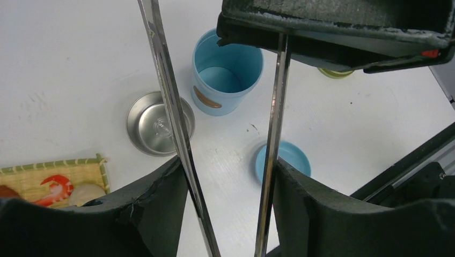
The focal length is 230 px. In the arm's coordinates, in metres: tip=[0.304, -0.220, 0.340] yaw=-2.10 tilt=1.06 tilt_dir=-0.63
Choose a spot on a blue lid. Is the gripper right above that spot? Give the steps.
Blue lid: pixel (291, 153)
Spot straight below the gripper: (199, 167)
Error right in the picture ≈ 0.187 m
Error up in the picture ≈ 0.028 m
Picture right, in the arm's axes = (cos(yaw), sin(yaw)) = (cos(-2.10), sin(-2.10)) = (-0.505, -0.863)
Picture up, in the arm's axes = (-sin(yaw), cos(yaw)) = (0.863, -0.505)
Move = error right * picture right + error up * picture up = 0.187 * (-0.505, -0.863) + 0.028 * (0.863, -0.505) = (-0.070, -0.176) m
New position = tip + move = (0.304, -0.220) + (-0.070, -0.176) = (0.234, -0.396) m
Distance to move = sqrt((-0.070)^2 + (-0.176)^2) = 0.189 m
Lined up (within 0.02 m)? 0.189 >= 0.02, so no
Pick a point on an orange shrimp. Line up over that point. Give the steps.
Orange shrimp: pixel (60, 188)
Spot straight below the gripper: (199, 167)
Error right in the picture ≈ -0.239 m
Error up in the picture ≈ -0.041 m
Picture right, in the arm's axes = (cos(yaw), sin(yaw)) = (cos(-2.10), sin(-2.10)) = (-0.505, -0.863)
Picture up, in the arm's axes = (-sin(yaw), cos(yaw)) = (0.863, -0.505)
Move = error right * picture right + error up * picture up = -0.239 * (-0.505, -0.863) + (-0.041) * (0.863, -0.505) = (0.085, 0.227) m
New position = tip + move = (0.304, -0.220) + (0.085, 0.227) = (0.389, 0.007) m
Distance to move = sqrt(0.085^2 + 0.227^2) = 0.242 m
Already lined up (within 0.02 m)? 0.242 >= 0.02, so no
